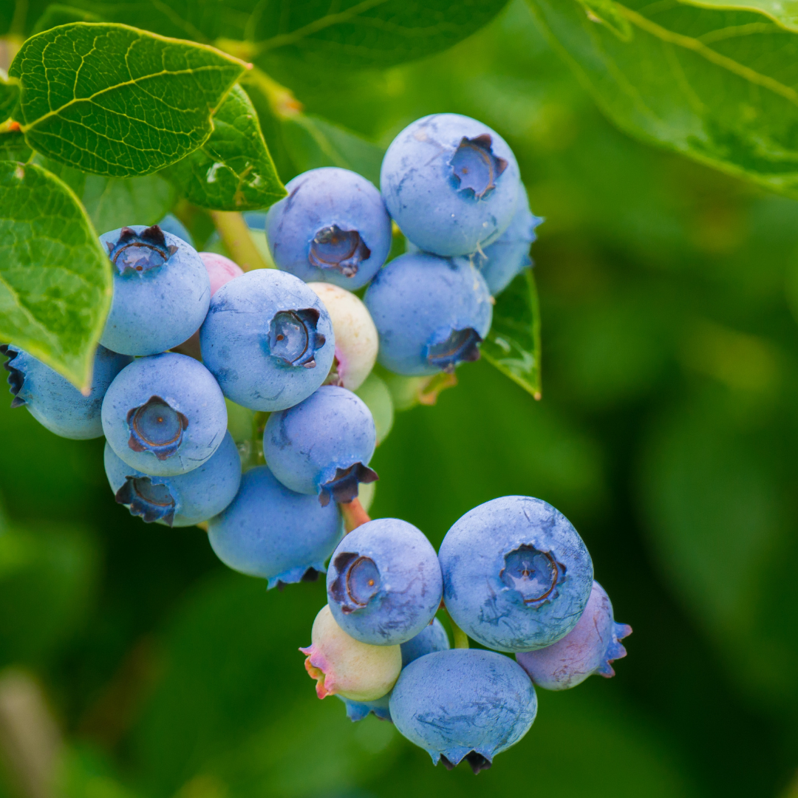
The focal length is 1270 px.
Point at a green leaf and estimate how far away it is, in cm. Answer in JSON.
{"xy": [118, 96], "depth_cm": 13.0}
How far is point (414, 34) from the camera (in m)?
0.173
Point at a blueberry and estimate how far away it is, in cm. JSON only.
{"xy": [516, 575], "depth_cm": 12.8}
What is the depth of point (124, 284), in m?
0.126
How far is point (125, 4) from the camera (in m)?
0.170
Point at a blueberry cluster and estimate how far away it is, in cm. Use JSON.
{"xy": [485, 601], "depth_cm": 12.9}
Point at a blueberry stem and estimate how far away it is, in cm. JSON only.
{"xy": [238, 239], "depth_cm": 15.5}
